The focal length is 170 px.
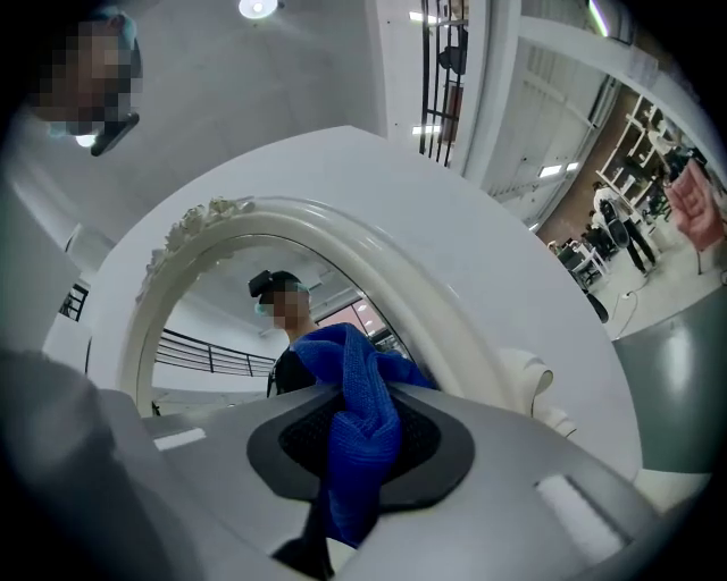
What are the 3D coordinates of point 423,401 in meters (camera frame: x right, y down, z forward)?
(0.028, 0.050, 0.071)

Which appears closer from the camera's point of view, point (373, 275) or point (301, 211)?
point (373, 275)

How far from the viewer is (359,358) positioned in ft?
0.318

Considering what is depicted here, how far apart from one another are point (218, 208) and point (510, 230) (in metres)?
0.442

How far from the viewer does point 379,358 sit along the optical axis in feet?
0.336

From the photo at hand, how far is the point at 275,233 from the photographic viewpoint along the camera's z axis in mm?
207

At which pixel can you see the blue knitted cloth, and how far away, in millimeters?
[361, 376], 88 millimeters

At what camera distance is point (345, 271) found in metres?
0.157

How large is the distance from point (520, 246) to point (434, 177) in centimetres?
19.4

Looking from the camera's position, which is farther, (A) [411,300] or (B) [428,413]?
(A) [411,300]

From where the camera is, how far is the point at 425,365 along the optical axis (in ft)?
0.367

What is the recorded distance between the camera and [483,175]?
1.648 m

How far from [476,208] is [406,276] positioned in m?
0.203

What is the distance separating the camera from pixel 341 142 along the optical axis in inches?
16.41

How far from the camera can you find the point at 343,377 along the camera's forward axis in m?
0.090

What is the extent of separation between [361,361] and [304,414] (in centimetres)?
4.4

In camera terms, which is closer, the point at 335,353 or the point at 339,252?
the point at 335,353

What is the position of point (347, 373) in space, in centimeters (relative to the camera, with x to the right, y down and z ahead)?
(-0.9, 4.4, 9.0)
